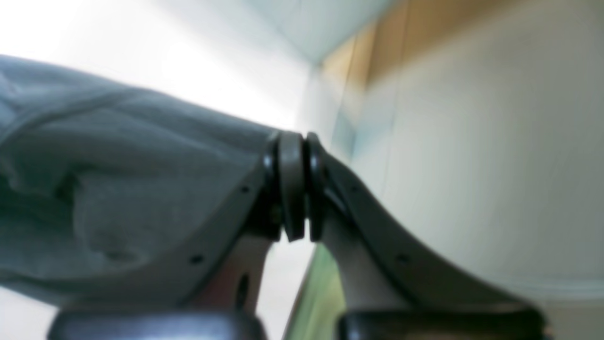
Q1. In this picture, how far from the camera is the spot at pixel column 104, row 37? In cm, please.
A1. about 33.0cm

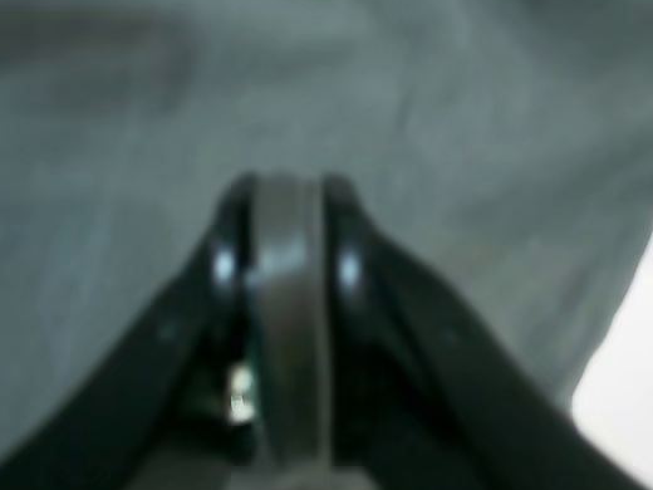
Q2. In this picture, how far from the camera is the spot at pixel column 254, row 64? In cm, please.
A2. about 14.4cm

